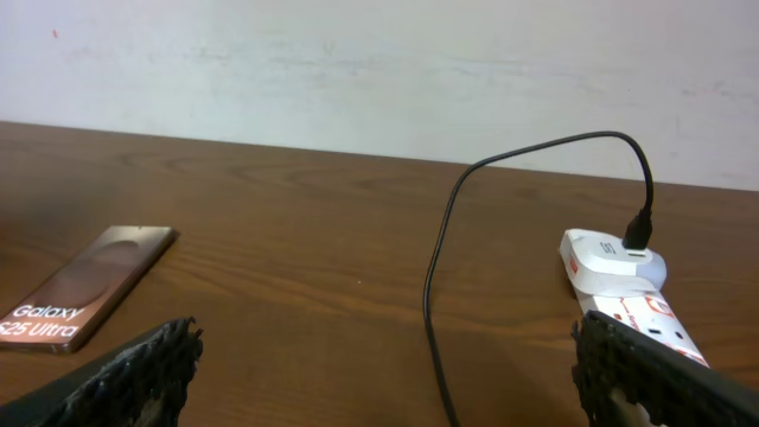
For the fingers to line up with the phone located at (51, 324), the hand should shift 25.9 centimeters to the left.
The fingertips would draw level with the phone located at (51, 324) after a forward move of 16.5 centimeters.
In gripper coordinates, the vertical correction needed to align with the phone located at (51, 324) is 13.6 centimeters down.
